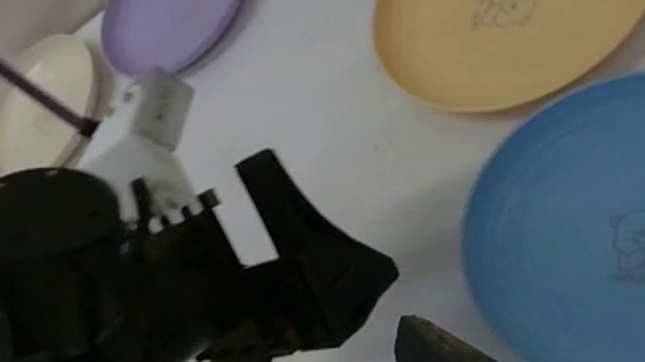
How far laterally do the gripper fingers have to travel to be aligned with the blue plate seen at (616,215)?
Right by 24.3 cm

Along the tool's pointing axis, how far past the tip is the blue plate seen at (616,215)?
20.0 cm

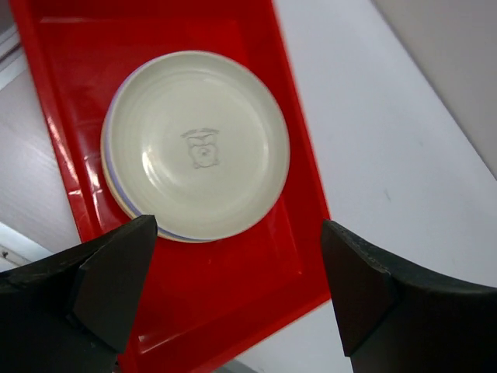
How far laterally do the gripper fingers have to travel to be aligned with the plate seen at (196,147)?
Left by 5.2 cm

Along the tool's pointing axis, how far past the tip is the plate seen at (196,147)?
16.3 cm

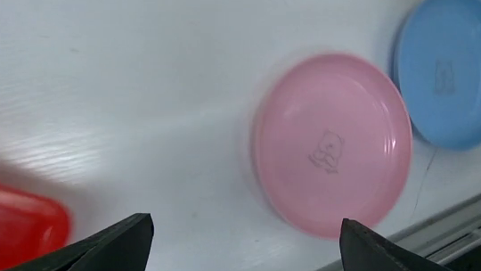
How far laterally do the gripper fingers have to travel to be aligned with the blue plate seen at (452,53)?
Right by 25.9 cm

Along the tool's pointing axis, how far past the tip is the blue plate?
34.3 cm

